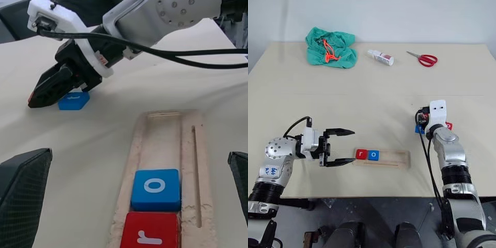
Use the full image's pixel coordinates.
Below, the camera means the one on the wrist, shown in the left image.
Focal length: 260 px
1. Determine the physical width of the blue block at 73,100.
approx. 3.4 cm
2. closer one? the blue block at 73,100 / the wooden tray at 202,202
the wooden tray
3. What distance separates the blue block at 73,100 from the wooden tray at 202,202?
approx. 20.3 cm
